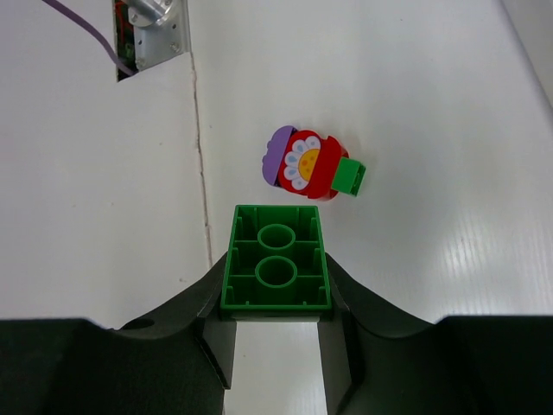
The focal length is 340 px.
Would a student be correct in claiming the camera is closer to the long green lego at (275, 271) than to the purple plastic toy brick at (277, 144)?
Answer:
Yes
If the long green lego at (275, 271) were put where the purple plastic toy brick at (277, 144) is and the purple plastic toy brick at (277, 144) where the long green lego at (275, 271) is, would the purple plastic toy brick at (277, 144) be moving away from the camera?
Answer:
No
